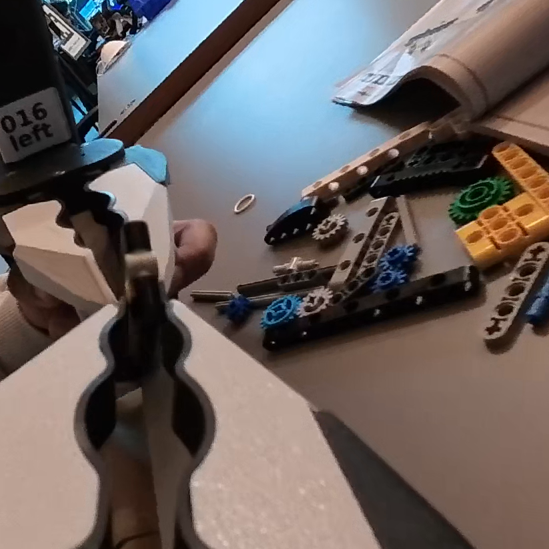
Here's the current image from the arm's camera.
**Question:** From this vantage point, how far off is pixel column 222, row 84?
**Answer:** Maybe 67.7 centimetres.

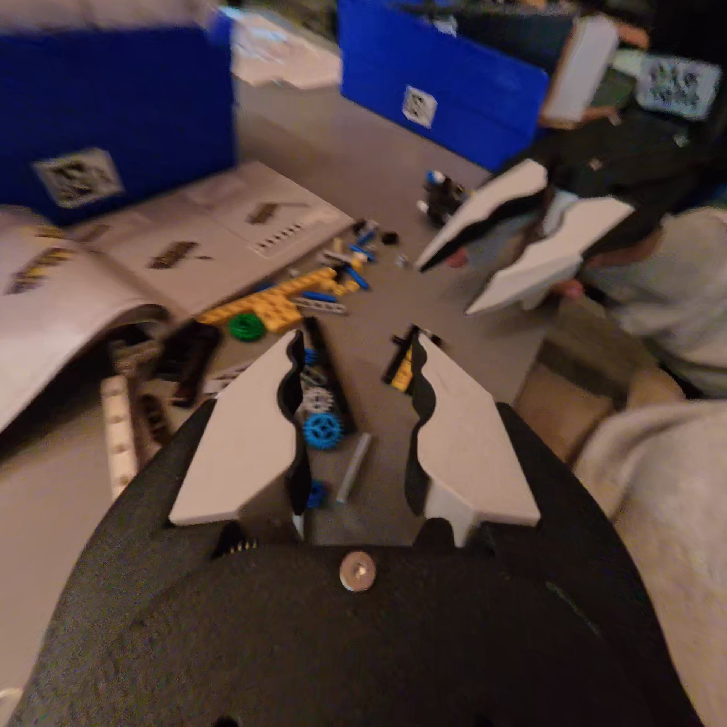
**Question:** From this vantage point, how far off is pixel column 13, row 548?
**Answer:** Maybe 12.6 centimetres.

